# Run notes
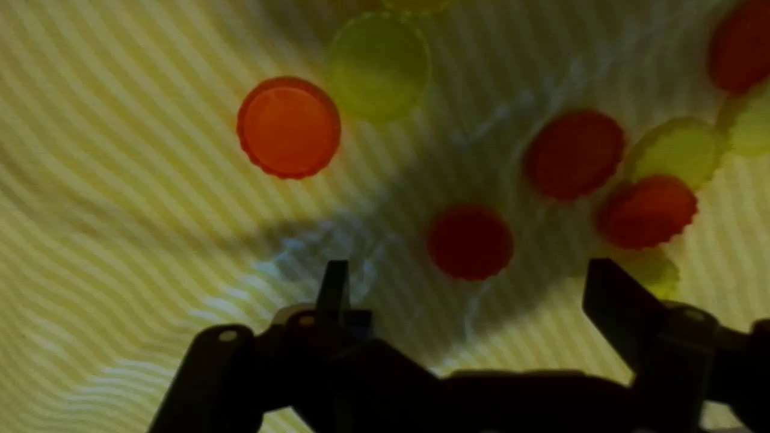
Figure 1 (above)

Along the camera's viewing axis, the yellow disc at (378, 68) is 132 mm out.
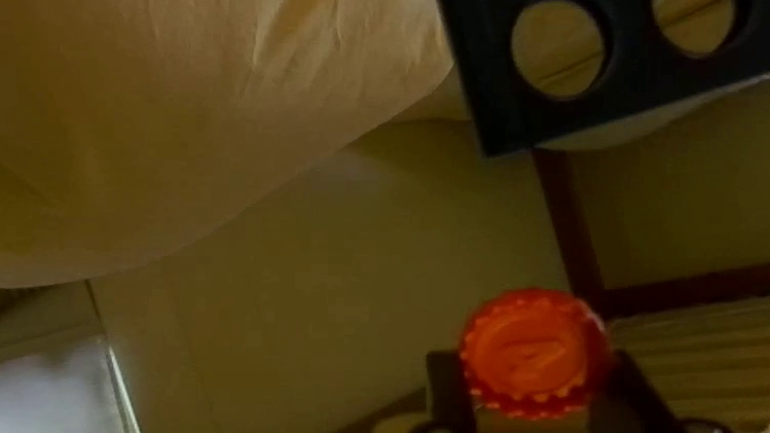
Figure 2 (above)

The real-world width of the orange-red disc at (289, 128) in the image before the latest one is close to 32 mm.
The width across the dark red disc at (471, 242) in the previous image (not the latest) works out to 32 mm.
